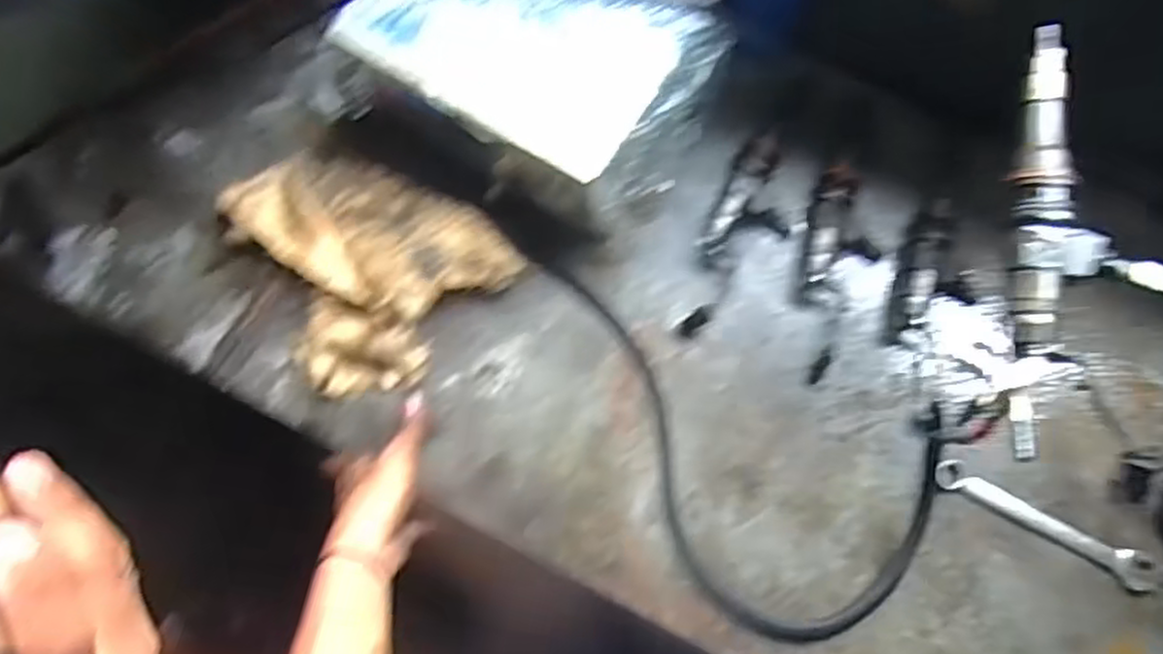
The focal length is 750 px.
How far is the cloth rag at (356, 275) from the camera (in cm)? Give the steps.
Edge pixels: (291, 155), (420, 382)
Physical size across the view: about 22.1 cm
Size in pixels = sqrt((420 - 291)^2 + (382 - 155)^2) = 261 px
Depth = focal length * physical size / size in pixels = 750 * 22.1 / 261 = 63.5 cm
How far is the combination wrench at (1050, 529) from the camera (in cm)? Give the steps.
Edge pixels: (937, 472), (1159, 584)
Physical size across the view: about 19.5 cm
Size in pixels = sqrt((1159 - 937)^2 + (584 - 472)^2) = 249 px
Depth = focal length * physical size / size in pixels = 750 * 19.5 / 249 = 58.7 cm
